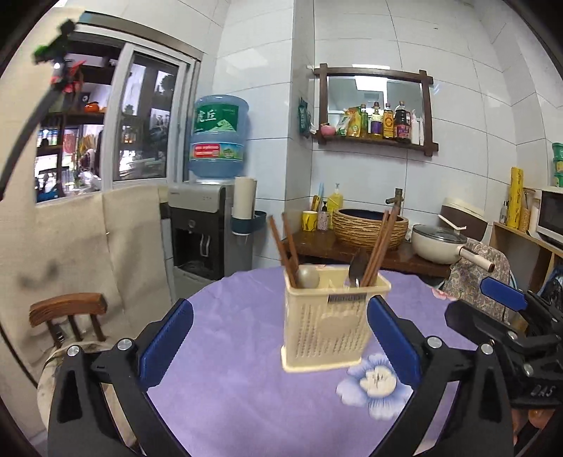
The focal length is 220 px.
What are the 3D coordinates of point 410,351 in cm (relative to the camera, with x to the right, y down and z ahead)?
(5.0, 4.4, 6.3)

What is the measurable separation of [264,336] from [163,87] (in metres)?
1.18

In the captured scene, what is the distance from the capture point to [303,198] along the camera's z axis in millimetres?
1226

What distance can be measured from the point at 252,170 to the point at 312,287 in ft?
2.73

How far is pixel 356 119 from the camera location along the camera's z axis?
3.419 ft

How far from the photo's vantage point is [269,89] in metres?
0.89

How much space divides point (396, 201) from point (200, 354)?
1.14 metres

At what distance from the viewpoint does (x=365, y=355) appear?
319mm

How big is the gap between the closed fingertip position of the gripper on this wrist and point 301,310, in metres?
0.14

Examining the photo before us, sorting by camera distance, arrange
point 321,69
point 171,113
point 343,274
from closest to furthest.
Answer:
point 343,274, point 171,113, point 321,69

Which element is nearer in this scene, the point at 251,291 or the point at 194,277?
the point at 251,291

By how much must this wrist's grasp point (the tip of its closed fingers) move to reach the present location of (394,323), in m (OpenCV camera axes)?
(0.050, 0.004, -0.050)

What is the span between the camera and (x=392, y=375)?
26.4 centimetres

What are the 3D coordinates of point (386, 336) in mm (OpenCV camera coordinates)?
(49, 47, 85)

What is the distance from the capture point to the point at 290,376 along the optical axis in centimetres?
27.9

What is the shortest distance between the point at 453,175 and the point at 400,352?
138.0 centimetres

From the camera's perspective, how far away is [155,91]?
753 mm

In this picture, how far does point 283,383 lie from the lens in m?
0.27

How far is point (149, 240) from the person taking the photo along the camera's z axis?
0.86 m

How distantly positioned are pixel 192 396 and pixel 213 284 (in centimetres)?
32.7

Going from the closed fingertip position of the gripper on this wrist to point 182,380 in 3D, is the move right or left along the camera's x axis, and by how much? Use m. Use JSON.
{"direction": "left", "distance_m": 0.147}

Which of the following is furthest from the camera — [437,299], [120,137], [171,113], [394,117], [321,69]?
[321,69]

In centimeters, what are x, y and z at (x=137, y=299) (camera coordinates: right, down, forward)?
(-66.8, 29.3, 81.1)

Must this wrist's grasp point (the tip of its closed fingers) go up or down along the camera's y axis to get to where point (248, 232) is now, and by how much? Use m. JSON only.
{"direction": "up", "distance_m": 0.050}

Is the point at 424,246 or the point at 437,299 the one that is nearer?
the point at 437,299

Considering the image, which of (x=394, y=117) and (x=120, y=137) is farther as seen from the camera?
(x=394, y=117)

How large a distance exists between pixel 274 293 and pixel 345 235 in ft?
1.73
